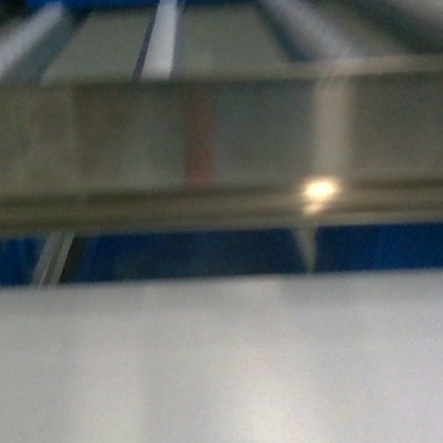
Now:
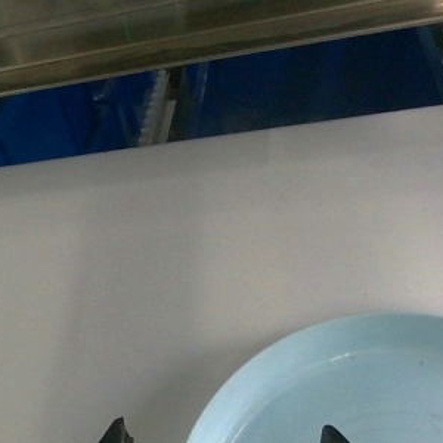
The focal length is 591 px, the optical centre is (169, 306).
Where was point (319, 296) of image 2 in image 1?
[181, 433]
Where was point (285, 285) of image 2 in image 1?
[154, 423]
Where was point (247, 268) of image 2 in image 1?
[123, 405]
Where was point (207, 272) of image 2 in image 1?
[89, 407]
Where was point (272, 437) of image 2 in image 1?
out of view
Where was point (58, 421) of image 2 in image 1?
out of view
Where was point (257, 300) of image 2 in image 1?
[130, 434]
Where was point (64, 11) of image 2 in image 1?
out of view
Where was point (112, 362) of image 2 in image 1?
out of view
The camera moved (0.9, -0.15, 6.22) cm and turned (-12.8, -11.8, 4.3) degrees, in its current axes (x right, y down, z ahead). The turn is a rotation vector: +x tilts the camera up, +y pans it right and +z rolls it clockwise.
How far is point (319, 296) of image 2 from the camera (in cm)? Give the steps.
In image 1: (181, 433)
Lens distortion: small
With the camera's turn undone = (181, 433) rotated by (12.8, 11.8, -4.3) degrees = (308, 294)
Parallax in x = 308 - 319 = -11 px
Pixels from centre = 308 - 169 = 139 px
Depth = (focal length × move right - pixels from centre × move ahead) / parallax = (591 × 0.9 - 139 × 6.22) / (-11) = (531.9 - 864.58) / (-11) = -332.68 / (-11) = 30.2 cm
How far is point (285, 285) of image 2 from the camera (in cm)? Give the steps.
In image 1: (154, 423)
Lens distortion: small
With the camera's turn undone = (154, 423) rotated by (12.8, 11.8, -4.3) degrees = (280, 286)
Parallax in x = 280 - 285 = -5 px, too small to triangulate
Depth by eye ≈ 31.8 cm
